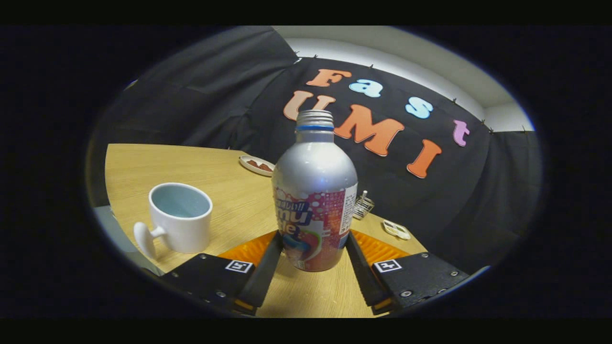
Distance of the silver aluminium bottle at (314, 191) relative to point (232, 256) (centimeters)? 8.3 centimeters.
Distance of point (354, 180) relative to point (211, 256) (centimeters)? 12.1 centimeters.
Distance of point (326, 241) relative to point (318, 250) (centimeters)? 1.3 centimeters.
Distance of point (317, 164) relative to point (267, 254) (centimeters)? 8.4 centimeters.
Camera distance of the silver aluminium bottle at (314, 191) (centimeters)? 9.8 centimeters.
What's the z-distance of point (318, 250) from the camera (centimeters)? 11.5 centimeters.
